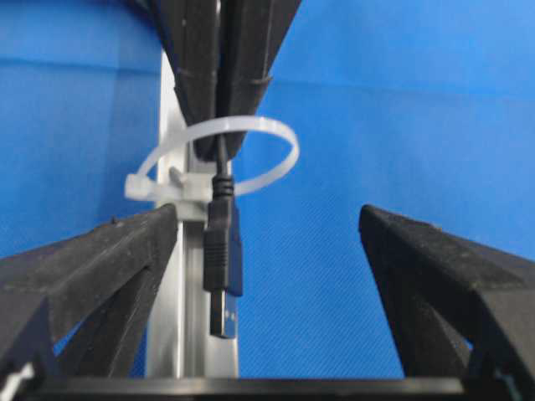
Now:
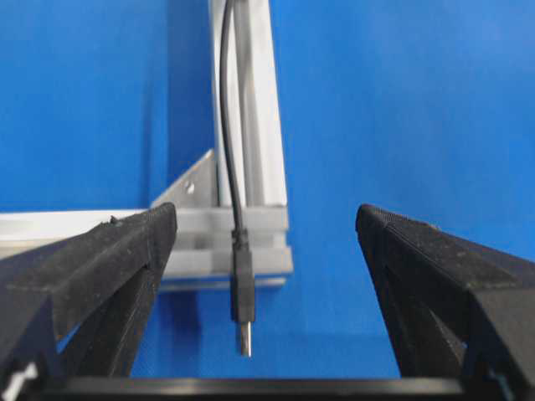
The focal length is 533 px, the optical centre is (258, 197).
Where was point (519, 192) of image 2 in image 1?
out of view
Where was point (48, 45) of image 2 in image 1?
out of view
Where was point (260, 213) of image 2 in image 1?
out of view
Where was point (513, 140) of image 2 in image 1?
out of view
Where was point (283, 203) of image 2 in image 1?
out of view
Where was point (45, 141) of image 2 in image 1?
out of view
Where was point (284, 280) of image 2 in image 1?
out of view
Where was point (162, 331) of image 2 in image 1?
out of view
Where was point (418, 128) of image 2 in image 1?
out of view
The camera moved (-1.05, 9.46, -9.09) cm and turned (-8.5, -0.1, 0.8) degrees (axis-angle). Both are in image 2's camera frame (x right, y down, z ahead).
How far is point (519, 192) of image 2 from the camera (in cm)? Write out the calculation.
Match in image 1: out of view, so can't triangulate
Depth ≈ 29.0 cm
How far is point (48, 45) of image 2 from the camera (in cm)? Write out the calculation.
Match in image 1: out of view, so can't triangulate
Depth ≈ 28.3 cm
